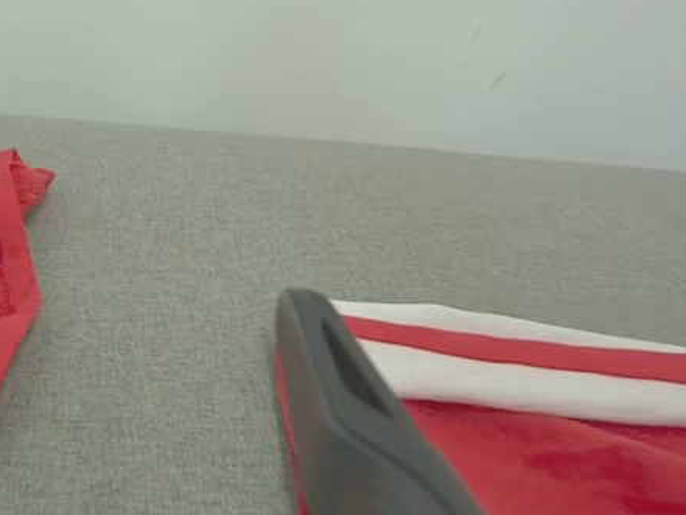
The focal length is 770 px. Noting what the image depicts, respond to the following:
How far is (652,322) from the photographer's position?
0.368 meters

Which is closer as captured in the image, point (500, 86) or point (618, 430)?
point (618, 430)

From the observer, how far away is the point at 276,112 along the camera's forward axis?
2.072ft

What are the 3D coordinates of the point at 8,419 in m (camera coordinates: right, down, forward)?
(-0.102, 0.051, 0.221)

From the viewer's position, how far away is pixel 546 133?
0.716 metres

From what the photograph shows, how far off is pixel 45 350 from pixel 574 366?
0.184m

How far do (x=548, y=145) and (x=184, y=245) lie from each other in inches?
18.59

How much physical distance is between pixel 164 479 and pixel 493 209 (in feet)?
0.841

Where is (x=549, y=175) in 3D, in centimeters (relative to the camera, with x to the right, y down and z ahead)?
(11.6, -4.9, 49.9)

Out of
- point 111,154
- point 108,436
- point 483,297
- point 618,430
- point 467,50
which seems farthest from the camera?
point 467,50

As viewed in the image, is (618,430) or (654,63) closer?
(618,430)

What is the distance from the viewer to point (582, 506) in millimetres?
257

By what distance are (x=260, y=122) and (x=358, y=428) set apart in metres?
0.568

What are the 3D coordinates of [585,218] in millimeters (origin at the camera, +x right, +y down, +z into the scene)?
(120, -21, 446)

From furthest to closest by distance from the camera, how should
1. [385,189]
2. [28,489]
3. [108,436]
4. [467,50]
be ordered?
[467,50], [385,189], [108,436], [28,489]

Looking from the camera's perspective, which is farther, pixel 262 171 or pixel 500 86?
pixel 500 86

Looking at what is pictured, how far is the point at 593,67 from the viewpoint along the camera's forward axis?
2.268 feet

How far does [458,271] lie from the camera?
0.360m

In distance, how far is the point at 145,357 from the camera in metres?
0.260

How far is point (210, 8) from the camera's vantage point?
0.568 metres

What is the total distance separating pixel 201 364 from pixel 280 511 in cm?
5.9

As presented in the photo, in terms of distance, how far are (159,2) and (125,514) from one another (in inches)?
17.28

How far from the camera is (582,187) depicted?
19.35 inches
